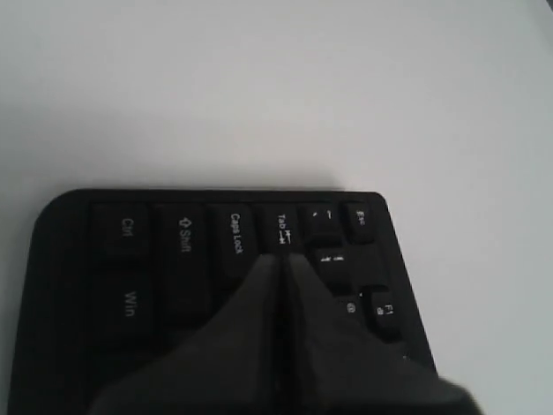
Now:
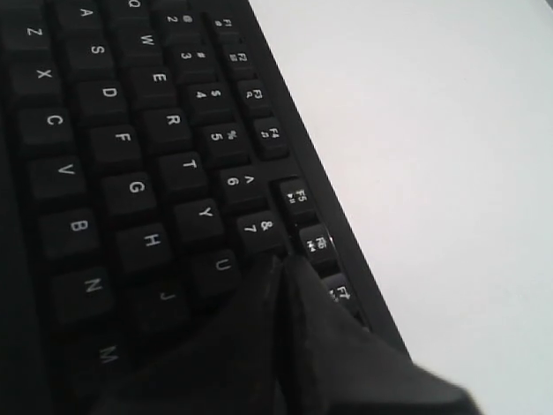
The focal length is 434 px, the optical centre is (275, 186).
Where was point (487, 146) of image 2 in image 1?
out of view
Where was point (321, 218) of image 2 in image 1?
moved
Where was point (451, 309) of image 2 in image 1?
out of view
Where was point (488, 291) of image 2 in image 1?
out of view
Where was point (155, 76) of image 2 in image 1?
hidden
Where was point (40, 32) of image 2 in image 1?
hidden
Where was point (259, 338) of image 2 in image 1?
on the gripper
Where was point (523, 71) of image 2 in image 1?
out of view
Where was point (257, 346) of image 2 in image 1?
on the gripper
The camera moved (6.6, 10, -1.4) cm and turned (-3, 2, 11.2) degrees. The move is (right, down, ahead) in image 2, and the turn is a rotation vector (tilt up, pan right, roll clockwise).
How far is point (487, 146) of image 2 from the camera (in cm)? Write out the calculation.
Match in image 1: out of view, so can't triangulate
Estimated depth ≈ 25.4 cm
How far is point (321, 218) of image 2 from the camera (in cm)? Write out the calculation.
Match in image 1: it moved, so can't triangulate
Estimated depth ≈ 16.0 cm
